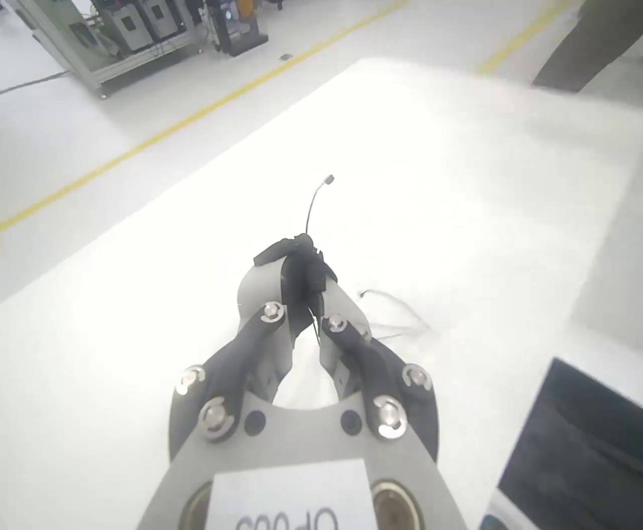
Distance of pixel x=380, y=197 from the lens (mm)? 362mm
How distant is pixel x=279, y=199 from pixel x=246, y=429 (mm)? 363mm
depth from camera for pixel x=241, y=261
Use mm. 333mm
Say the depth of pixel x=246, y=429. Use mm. 60mm
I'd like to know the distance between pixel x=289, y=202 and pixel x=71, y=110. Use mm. 3297mm
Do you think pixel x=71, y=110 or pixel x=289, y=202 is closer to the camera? Pixel x=289, y=202
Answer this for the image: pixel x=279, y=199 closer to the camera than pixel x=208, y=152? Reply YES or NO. YES
